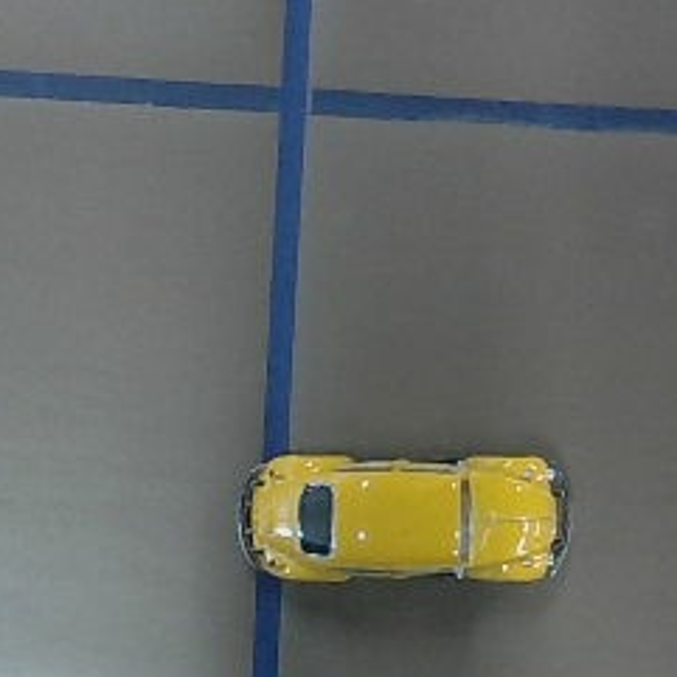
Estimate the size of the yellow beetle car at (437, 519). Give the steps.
Physical size ≈ 12.3 cm
Endpoints: (240, 519), (566, 519)
Size in pixels = 566 − 240 = 326 px
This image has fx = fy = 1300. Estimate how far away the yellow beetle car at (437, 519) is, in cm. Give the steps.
Distance = focal length × physical size / size in pixels = 1300 × 12.3 / 326 = 49.0 cm
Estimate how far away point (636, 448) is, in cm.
51.5
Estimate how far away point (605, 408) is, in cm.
51.4
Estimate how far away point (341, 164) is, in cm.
50.5
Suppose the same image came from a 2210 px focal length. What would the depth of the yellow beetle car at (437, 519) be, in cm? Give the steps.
Distance = focal length × physical size / size in pixels = 2210 × 12.3 / 326 = 83.4 cm
